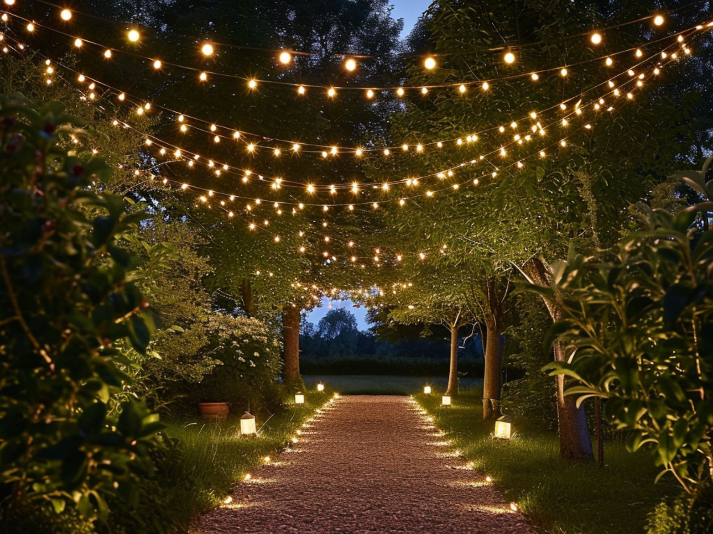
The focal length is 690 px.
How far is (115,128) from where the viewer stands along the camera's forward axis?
827 centimetres

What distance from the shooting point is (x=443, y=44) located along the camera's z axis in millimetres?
8828

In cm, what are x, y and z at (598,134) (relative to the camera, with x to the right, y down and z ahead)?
(294, -162, 837)

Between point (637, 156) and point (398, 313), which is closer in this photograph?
point (637, 156)

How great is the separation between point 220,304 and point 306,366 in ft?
54.6

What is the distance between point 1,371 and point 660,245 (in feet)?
9.77

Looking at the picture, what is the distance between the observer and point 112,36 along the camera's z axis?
48.0ft

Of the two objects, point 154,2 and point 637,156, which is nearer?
point 637,156

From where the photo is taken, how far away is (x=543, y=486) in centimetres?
653

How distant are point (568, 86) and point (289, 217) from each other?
8.66 meters

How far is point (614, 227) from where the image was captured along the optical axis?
8195 millimetres

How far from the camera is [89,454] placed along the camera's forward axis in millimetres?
2650

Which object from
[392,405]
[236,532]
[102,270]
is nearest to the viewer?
[102,270]

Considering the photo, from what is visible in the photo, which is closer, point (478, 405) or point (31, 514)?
point (31, 514)

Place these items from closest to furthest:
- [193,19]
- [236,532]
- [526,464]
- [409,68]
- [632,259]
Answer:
[632,259] → [236,532] → [526,464] → [409,68] → [193,19]

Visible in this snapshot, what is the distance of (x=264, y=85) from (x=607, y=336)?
13880mm

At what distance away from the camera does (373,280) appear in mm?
20891

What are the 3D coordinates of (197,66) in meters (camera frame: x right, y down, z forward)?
(-3.68, -4.64, 15.89)

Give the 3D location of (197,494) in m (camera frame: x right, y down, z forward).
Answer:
(-1.34, 1.91, 5.79)

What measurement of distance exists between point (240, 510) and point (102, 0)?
13128 mm

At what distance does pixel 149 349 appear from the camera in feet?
21.7

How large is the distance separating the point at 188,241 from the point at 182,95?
7814 mm

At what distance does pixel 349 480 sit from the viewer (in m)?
7.34
